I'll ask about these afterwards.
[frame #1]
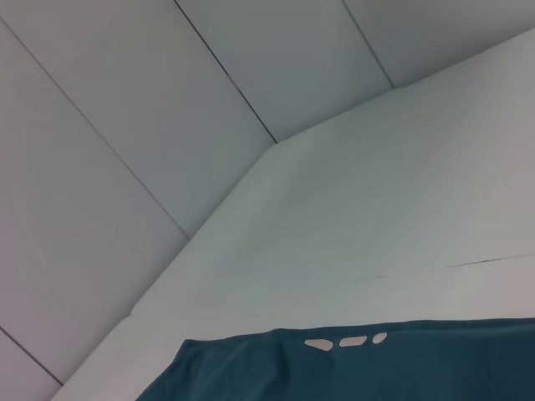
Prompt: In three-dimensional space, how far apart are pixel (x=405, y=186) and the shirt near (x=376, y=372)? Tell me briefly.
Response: Straight line: 31.5 centimetres.

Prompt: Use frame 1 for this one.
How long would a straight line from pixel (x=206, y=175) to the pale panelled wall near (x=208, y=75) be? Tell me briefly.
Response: ~25.5 centimetres

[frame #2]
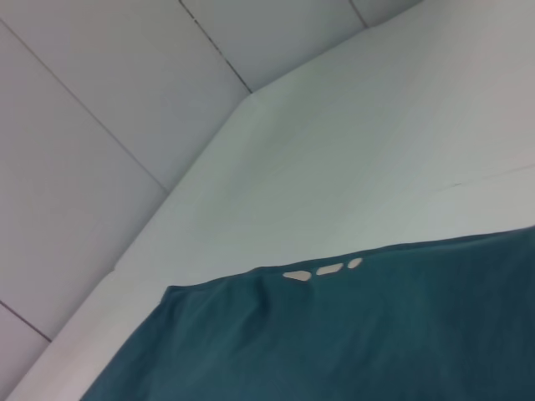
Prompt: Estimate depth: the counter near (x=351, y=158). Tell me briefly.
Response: Its depth is about 65.6 centimetres.

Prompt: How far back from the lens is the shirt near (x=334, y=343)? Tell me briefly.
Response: Estimated at 41.4 centimetres.

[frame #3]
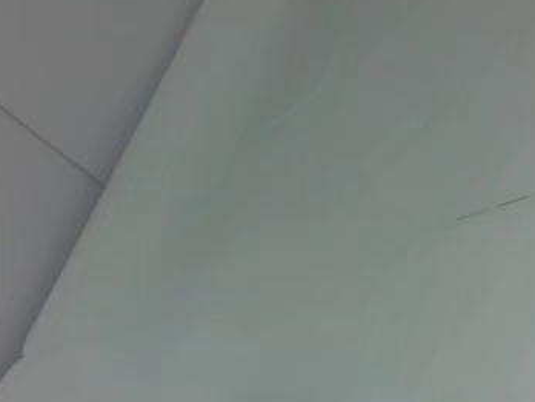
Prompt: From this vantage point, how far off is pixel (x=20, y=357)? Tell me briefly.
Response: About 92.8 centimetres.

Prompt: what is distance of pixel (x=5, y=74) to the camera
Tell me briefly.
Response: Approximately 104.1 centimetres.

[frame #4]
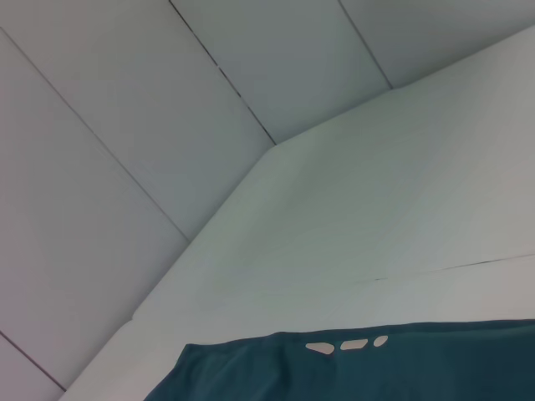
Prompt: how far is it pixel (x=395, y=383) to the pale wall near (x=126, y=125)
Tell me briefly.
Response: Straight line: 86.8 centimetres.

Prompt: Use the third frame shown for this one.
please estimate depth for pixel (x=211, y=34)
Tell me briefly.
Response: It's 110.6 centimetres away.

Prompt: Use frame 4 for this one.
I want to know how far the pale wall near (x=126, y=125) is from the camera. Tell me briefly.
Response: Estimated at 110.8 centimetres.

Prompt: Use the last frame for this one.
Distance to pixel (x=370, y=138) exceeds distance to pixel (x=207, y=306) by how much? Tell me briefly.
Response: 12.3 centimetres behind.

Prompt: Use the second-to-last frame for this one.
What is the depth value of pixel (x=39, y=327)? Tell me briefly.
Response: Its depth is about 94.1 centimetres.

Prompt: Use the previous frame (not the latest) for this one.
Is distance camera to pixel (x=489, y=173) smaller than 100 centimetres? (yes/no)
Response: Yes.

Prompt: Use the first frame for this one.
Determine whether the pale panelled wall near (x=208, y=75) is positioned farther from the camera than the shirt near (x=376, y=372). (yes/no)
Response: Yes.

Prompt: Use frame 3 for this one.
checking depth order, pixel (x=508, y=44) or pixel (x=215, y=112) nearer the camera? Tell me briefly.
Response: Pixel (x=508, y=44) is closer.

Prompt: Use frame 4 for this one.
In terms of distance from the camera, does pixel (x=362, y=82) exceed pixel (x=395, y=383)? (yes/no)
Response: Yes.

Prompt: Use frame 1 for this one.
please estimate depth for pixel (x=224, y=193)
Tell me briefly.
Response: About 125.6 centimetres.

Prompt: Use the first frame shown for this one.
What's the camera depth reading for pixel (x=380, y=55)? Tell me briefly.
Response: Depth: 104.6 centimetres.

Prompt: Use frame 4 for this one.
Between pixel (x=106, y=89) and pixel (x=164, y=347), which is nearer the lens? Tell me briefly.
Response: It looks like pixel (x=164, y=347) is nearer.

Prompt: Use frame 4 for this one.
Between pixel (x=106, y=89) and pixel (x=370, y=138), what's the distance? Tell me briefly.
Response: The distance is about 57.0 centimetres.

